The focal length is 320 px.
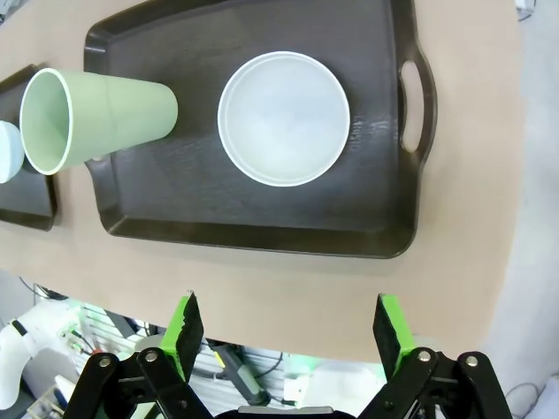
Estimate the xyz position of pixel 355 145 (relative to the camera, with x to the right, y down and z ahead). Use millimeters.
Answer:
(72, -62, 298)

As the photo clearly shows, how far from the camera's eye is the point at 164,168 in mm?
368

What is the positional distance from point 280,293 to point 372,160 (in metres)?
0.188

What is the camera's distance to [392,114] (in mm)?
281

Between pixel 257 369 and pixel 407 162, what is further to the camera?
pixel 257 369

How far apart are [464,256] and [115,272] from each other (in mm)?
483

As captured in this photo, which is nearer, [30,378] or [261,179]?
[261,179]

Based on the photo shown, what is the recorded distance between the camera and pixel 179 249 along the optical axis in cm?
40.2

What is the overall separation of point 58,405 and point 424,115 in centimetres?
409.0

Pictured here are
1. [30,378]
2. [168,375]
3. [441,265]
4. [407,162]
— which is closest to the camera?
[168,375]

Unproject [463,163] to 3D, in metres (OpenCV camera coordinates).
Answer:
(0.178, -0.045, 0.275)

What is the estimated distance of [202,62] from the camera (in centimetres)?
31.8

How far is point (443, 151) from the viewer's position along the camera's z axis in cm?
27.8

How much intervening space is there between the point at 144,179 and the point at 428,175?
328 millimetres

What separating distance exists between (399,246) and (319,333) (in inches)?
6.23

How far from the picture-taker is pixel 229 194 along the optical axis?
0.351m

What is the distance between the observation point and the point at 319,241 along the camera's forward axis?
0.323 meters

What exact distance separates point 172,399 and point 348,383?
0.505 m

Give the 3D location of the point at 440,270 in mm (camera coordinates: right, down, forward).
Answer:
(173, 65, 311)

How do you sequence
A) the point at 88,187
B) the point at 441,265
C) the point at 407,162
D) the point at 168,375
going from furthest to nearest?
the point at 88,187, the point at 441,265, the point at 407,162, the point at 168,375

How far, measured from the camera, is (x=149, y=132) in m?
0.307

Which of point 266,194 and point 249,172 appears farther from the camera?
point 266,194

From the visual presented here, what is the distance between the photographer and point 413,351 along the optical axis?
0.355 ft
